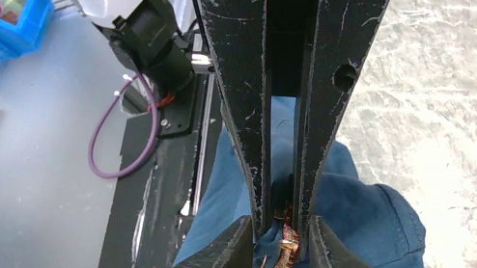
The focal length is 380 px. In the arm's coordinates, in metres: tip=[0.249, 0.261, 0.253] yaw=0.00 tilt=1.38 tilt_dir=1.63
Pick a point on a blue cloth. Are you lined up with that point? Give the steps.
Blue cloth: at (377, 224)
Going straight down, the gripper lands at: (281, 227)
Error right in the image ~ 0.036 m
Error up in the image ~ 0.005 m
Image right, in the arm's axes = (cos(yaw), sin(yaw)) = (cos(0.00), sin(0.00)) = (1.000, 0.000)
Image up, in the arm's axes = (-sin(yaw), cos(yaw)) = (0.000, 1.000)
Move = error right * image right + error up * image up = 0.036 * (1.000, 0.000) + 0.005 * (0.000, 1.000) = (0.036, 0.005) m
Goal = tip + move = (0.249, 0.261) + (0.036, 0.005) = (0.285, 0.266) m
Distance to move = sqrt(0.036**2 + 0.005**2) = 0.036 m
Lined up (within 0.02 m)? 0.036 >= 0.02, so no
